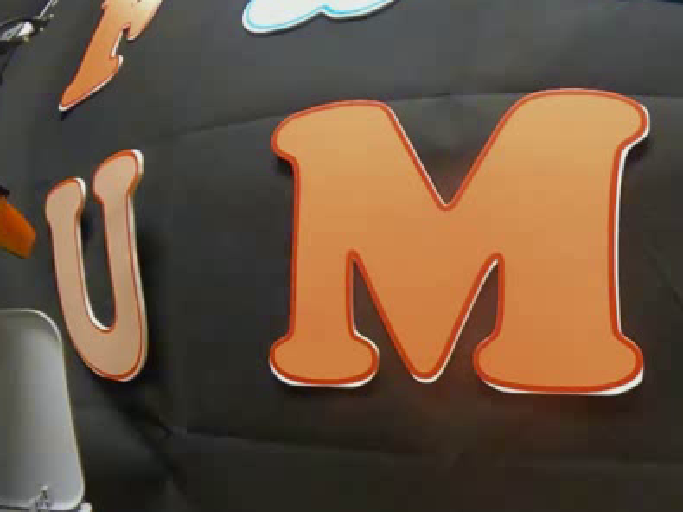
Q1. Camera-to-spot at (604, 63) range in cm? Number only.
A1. 48.5

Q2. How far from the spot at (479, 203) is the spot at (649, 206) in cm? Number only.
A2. 15.7

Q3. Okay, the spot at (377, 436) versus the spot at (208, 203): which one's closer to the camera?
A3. spot at (377, 436)

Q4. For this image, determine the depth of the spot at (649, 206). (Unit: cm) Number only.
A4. 44.4

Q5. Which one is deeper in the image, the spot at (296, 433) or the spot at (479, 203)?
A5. spot at (296, 433)

